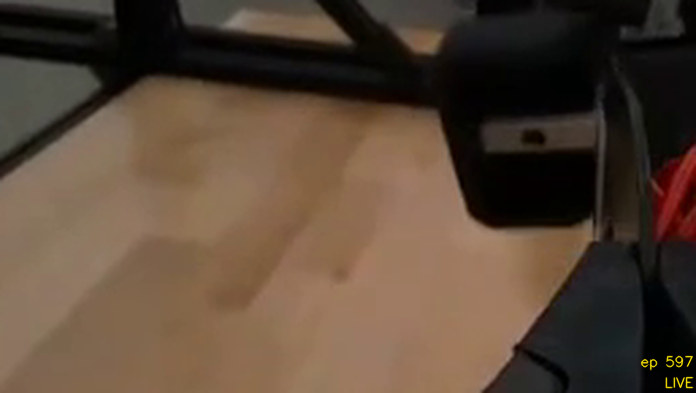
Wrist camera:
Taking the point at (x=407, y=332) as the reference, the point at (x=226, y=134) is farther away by 20.8 centimeters.
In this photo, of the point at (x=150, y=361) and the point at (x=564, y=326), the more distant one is the point at (x=150, y=361).
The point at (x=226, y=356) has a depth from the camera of 46.9 centimeters.
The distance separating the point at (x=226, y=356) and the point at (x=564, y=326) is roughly 40.6 centimeters.
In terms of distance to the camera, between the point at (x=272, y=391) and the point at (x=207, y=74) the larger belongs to the point at (x=207, y=74).
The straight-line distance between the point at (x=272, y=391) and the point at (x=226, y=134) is 28.3 centimeters.
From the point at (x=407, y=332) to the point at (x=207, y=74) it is 37.3 centimeters.
